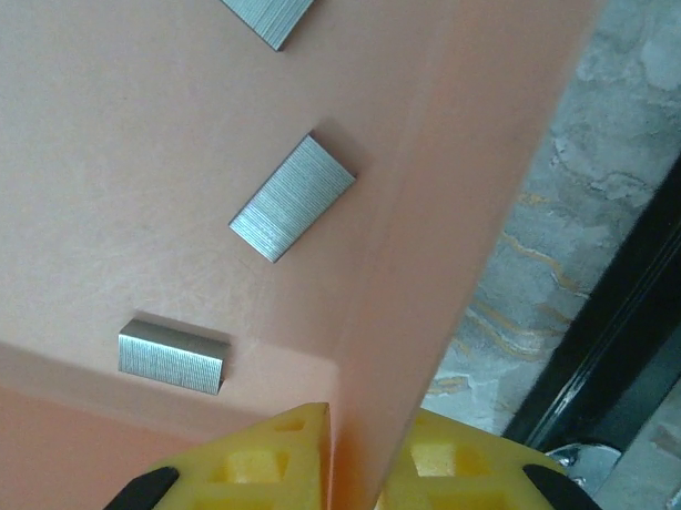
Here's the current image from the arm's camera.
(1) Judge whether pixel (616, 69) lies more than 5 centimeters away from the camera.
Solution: Yes
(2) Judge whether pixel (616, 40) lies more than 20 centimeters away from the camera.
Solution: No
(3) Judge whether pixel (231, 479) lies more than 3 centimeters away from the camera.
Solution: Yes
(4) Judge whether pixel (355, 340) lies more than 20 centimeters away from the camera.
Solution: No
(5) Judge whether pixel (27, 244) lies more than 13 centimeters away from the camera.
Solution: No
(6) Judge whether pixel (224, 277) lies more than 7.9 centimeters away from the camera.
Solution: Yes
